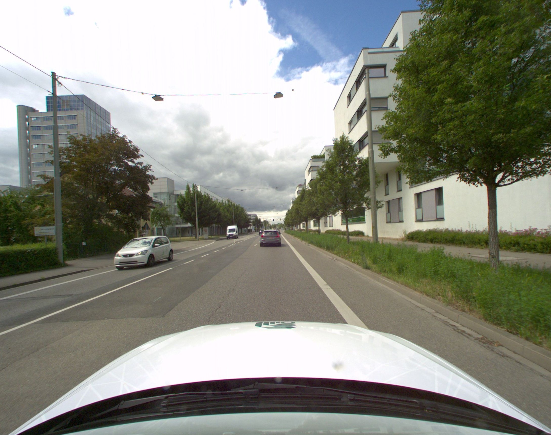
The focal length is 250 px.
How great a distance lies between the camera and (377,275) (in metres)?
7.06

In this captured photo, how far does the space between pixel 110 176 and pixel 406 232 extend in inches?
932

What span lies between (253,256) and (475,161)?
1058cm

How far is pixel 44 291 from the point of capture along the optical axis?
7263 mm

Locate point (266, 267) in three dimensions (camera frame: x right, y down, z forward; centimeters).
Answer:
(-38, 195, 963)

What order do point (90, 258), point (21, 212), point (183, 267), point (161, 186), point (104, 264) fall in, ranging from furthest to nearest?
point (161, 186) → point (21, 212) → point (90, 258) → point (104, 264) → point (183, 267)

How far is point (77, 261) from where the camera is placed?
611 inches

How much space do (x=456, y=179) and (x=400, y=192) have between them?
747 inches

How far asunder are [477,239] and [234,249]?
14966 mm

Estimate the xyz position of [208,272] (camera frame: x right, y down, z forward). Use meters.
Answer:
(-2.41, 1.97, 8.69)

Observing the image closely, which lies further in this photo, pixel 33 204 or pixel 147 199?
pixel 33 204

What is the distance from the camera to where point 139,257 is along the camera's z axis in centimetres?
1147

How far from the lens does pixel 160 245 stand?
41.9 ft

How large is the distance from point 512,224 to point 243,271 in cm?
1339

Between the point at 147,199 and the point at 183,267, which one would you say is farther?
the point at 147,199

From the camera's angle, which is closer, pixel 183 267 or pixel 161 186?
pixel 183 267

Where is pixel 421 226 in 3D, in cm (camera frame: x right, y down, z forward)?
(1174, 77, 2000)

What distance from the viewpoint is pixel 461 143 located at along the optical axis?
474 cm

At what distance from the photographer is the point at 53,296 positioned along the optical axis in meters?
6.31

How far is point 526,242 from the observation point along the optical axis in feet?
32.9

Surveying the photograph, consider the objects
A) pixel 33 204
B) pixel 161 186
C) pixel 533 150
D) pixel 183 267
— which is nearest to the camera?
pixel 533 150

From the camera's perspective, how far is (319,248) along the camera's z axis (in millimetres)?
16632

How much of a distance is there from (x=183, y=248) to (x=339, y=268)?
2027 centimetres
